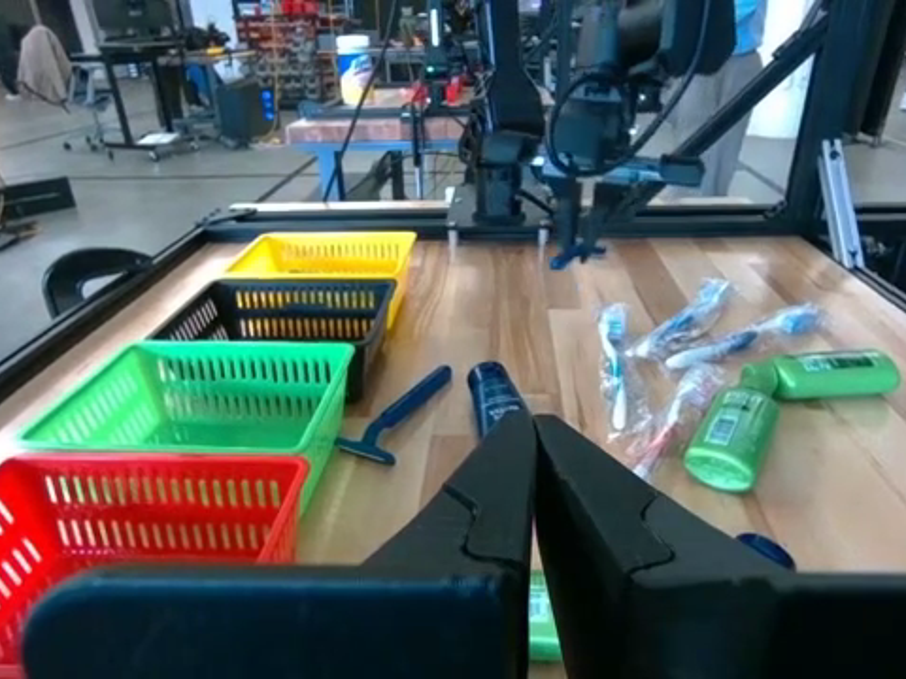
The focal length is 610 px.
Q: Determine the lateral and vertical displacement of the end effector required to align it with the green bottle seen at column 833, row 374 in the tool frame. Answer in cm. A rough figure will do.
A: Go 23 centimetres to the right and 10 centimetres down.
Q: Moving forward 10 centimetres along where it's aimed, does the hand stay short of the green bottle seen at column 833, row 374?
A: Yes.
